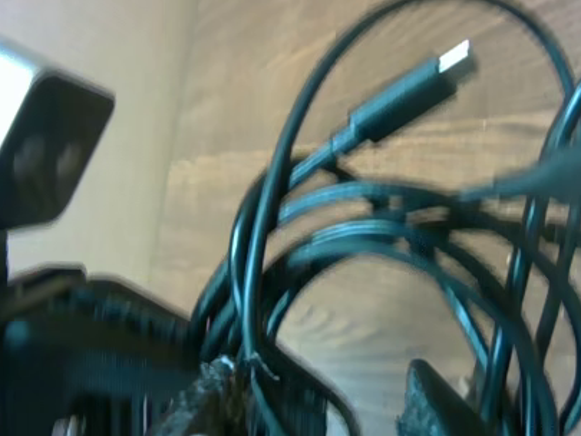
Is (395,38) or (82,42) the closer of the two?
(395,38)

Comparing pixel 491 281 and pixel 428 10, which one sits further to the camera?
pixel 428 10

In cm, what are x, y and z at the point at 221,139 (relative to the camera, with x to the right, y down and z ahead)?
(-10.0, -11.7, 70.4)

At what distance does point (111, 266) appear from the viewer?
0.86 m

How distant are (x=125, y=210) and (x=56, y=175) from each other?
0.77 metres

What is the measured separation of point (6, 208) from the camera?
114 mm

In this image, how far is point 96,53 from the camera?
82.9 centimetres

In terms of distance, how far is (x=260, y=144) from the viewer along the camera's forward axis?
592 mm

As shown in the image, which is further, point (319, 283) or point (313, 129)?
point (313, 129)

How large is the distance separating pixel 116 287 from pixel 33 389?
47 mm

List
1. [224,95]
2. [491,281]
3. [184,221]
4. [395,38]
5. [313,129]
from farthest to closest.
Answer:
1. [184,221]
2. [224,95]
3. [313,129]
4. [395,38]
5. [491,281]

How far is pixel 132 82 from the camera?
86.2cm

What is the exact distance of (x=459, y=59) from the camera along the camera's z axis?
95 millimetres

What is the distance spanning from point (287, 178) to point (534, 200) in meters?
0.06

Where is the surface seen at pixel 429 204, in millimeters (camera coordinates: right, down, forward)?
(32, -3, 105)

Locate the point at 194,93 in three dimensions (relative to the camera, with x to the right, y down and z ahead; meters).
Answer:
(-0.168, -0.220, 0.839)

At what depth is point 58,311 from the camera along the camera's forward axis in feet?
0.40

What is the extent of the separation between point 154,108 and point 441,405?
0.89 meters

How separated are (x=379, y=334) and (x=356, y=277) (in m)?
0.06

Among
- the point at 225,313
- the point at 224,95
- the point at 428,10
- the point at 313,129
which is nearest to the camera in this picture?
the point at 225,313

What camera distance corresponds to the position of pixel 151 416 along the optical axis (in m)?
0.12

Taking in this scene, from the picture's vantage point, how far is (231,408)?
0.08m

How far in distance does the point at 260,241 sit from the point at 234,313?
0.080 feet
